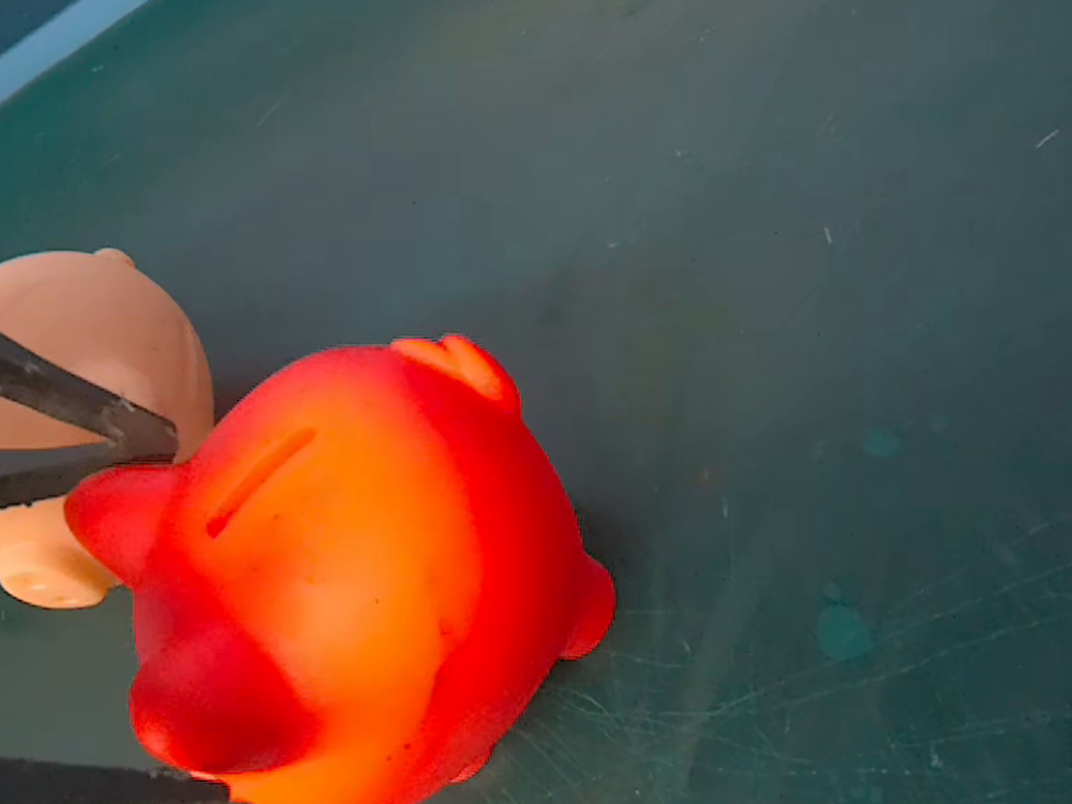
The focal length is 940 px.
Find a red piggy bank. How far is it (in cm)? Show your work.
Location: (354, 566)
Edge pixels: (132, 694), (559, 482)
Span in pixels = sqrt((559 - 132)^2 + (694 - 482)^2) = 477 px
Physical span ≈ 10.6 cm
Distance = focal length * physical span / span in pixels = 940 * 10.6 / 477 = 20.9 cm
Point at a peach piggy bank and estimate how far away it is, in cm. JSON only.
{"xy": [84, 311], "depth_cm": 32.2}
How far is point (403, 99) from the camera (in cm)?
39.1
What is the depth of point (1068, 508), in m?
0.211
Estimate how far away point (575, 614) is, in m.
0.242
